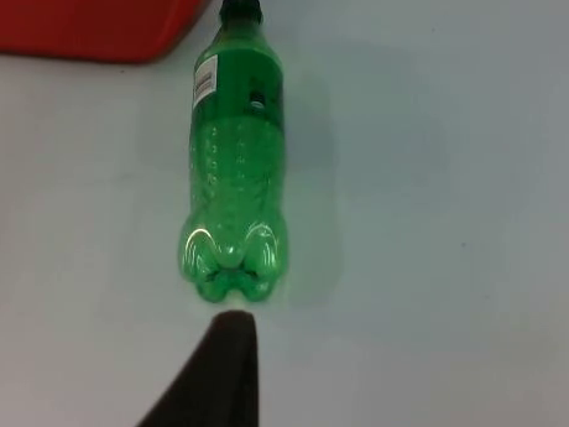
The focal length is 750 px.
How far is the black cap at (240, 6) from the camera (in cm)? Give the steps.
Physical size ~ 2.8 cm
Edges: (222, 6), (260, 6)
Apparent size = 260 - 222 = 38 px
Distance from the camera = focal length * physical size / apparent size = 750 * 2.8 / 38 = 55.3 cm
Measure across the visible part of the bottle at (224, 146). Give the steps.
Physical size ~ 5.7 cm
Edges: (189, 146), (283, 146)
Apparent size = 283 - 189 = 94 px
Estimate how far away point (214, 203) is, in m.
0.421
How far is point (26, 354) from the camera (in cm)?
42.2
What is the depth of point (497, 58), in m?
0.566
